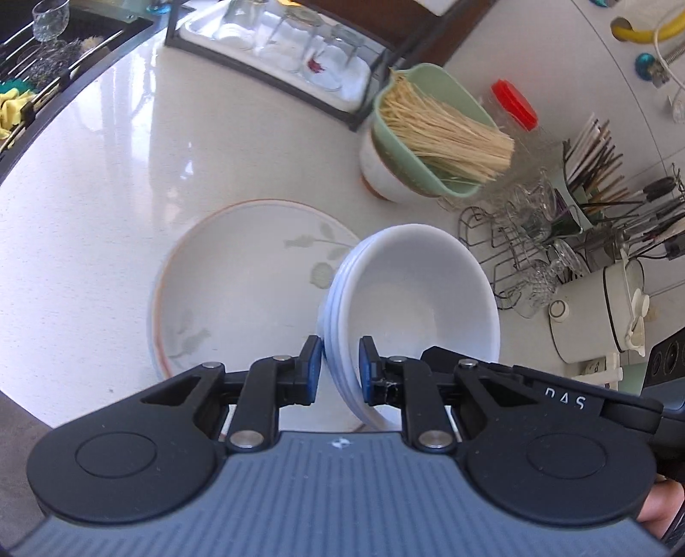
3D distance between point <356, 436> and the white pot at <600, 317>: 0.577 metres
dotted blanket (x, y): dotted blanket not visible
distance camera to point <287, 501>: 0.043 metres
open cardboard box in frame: 0
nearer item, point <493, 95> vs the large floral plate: the large floral plate
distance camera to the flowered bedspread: no flowered bedspread in this image
